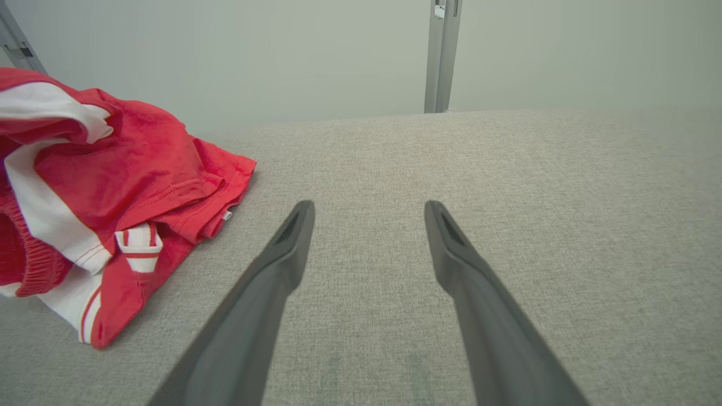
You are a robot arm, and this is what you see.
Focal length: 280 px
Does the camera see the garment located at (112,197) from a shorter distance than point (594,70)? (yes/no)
yes
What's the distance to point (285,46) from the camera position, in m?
about 0.636m
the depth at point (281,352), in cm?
about 16.3cm
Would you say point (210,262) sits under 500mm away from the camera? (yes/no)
yes
